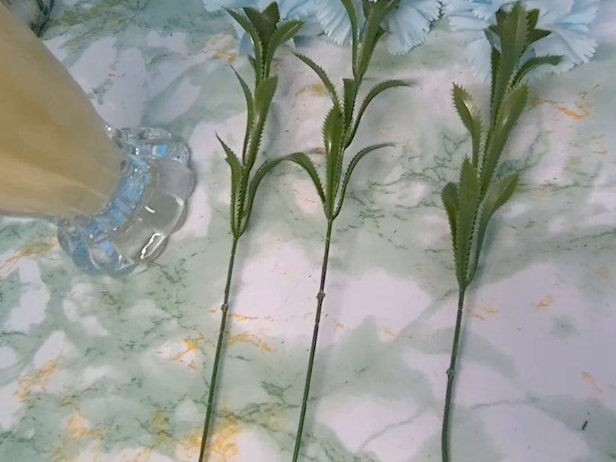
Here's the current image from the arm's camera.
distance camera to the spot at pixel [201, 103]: 34 cm.
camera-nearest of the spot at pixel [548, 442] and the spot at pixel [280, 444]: The spot at pixel [548, 442].
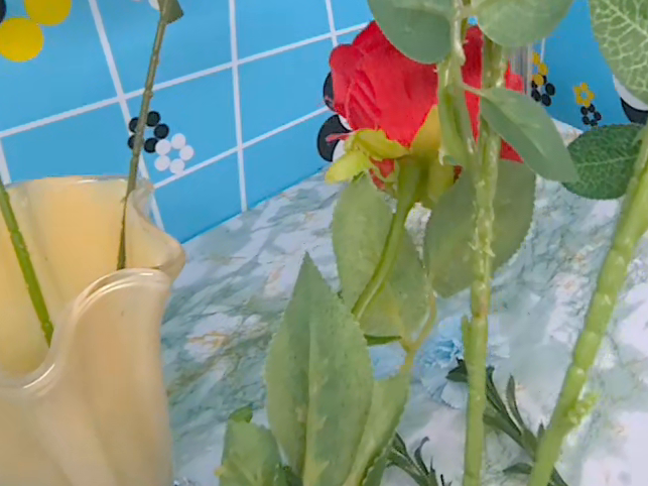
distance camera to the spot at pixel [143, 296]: 33 cm.
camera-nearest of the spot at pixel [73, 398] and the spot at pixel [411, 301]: The spot at pixel [411, 301].
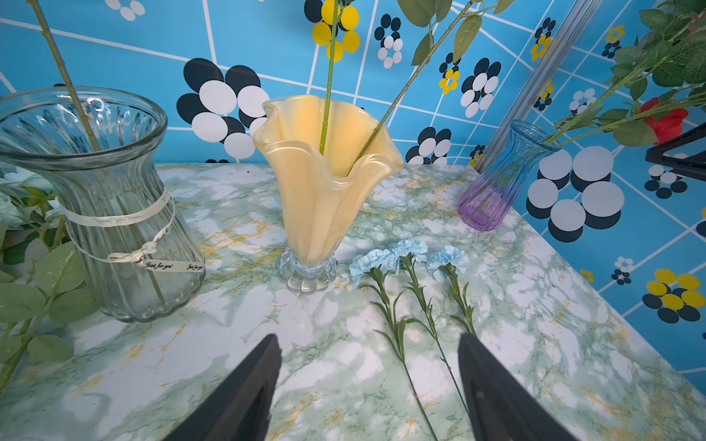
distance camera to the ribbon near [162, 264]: 24 cm.
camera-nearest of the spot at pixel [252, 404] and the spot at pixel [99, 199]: The spot at pixel [252, 404].
